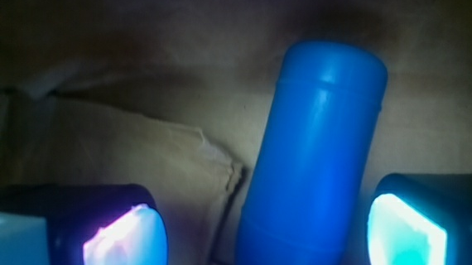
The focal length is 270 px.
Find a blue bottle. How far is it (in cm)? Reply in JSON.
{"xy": [332, 84], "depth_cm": 7.7}
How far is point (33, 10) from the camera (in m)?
0.072
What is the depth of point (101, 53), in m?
0.100
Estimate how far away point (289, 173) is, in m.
0.076
